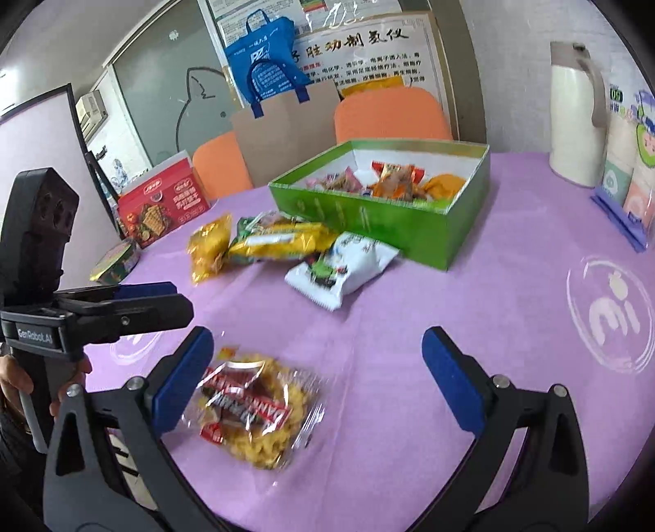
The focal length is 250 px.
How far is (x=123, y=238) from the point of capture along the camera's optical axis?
0.732m

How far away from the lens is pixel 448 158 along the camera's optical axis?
1.074ft

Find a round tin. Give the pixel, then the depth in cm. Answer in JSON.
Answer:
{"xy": [115, 262], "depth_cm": 41.8}

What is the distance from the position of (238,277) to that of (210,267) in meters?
0.039

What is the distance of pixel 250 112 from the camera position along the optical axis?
0.780 meters

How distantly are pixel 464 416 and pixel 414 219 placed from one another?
173 mm

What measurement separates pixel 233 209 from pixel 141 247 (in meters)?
0.285

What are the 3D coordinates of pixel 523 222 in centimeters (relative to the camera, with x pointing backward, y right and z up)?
(-22.9, 25.3, 4.3)

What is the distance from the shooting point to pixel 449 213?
18.4 centimetres

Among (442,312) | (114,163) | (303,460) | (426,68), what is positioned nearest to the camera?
(303,460)

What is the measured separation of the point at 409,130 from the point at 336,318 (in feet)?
2.095

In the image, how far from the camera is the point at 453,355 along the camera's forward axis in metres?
0.081

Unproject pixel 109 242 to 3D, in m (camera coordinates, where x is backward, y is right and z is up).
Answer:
(-0.676, -0.746, 0.055)

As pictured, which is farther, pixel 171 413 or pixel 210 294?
pixel 210 294

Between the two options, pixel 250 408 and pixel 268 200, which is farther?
pixel 268 200

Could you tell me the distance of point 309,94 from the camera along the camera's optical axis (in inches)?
28.38

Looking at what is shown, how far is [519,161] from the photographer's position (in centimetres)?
34.0

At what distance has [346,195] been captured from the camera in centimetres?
25.3
